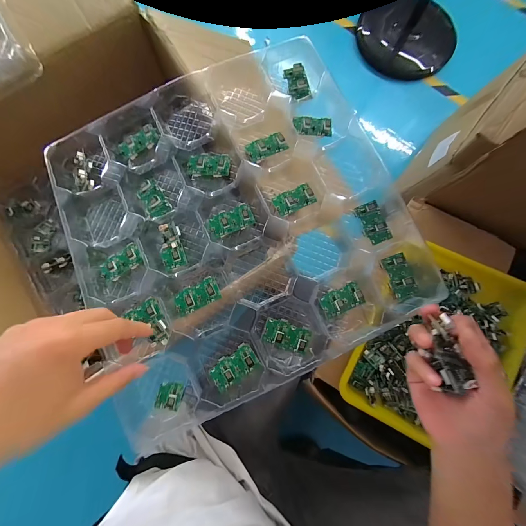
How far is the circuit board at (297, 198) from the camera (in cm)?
32.1
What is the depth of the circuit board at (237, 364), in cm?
29.2
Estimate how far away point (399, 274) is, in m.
0.309
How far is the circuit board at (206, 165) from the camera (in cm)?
32.6
